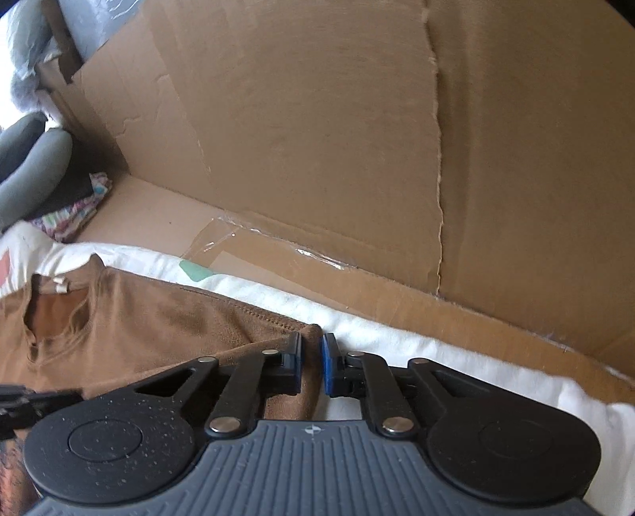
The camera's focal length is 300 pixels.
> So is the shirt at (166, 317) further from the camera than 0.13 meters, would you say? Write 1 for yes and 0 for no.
1
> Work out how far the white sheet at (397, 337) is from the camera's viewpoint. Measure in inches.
5.7 inches
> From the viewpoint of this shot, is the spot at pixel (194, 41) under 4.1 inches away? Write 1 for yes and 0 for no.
0
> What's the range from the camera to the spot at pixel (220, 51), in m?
0.126 meters
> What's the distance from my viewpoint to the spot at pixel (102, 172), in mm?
417 millimeters
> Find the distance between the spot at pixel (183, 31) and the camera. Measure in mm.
127 millimeters
